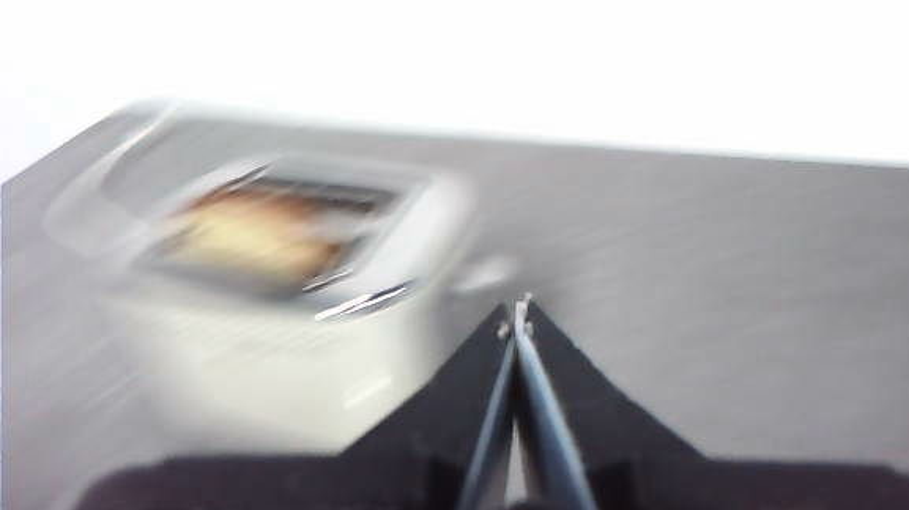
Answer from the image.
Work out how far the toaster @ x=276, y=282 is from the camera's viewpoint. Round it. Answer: roughly 0.47 meters
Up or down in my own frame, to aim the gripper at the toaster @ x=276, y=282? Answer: down
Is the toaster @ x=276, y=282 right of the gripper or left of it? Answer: left
